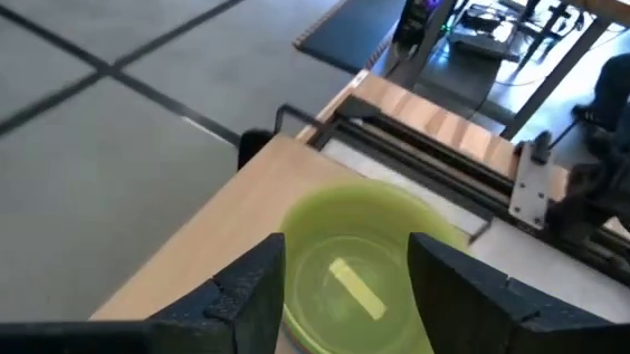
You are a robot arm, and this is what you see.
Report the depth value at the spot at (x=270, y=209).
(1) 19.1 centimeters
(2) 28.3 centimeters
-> (2) 28.3 centimeters
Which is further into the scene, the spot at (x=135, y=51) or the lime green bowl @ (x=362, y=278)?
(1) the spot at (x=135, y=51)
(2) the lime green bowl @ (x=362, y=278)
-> (1) the spot at (x=135, y=51)
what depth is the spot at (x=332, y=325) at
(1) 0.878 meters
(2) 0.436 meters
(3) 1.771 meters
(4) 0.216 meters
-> (4) 0.216 meters
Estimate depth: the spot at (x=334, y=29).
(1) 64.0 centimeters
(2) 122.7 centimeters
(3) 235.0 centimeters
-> (3) 235.0 centimeters
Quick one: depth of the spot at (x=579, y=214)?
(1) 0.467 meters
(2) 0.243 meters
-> (1) 0.467 meters
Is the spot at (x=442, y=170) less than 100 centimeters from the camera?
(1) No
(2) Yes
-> (2) Yes
